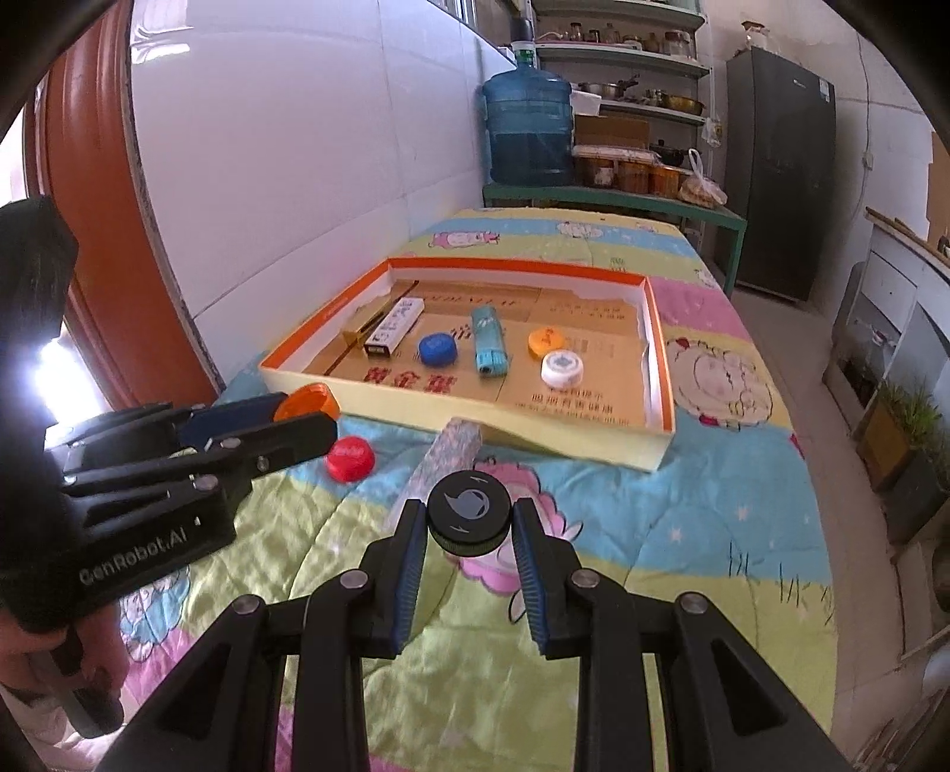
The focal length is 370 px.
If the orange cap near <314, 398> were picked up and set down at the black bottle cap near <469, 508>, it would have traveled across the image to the right.
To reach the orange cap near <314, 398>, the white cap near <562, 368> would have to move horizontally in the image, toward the left.
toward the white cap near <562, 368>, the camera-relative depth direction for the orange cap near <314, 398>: farther
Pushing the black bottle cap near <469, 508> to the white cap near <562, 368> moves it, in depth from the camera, farther
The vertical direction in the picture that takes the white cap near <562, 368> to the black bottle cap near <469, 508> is down.
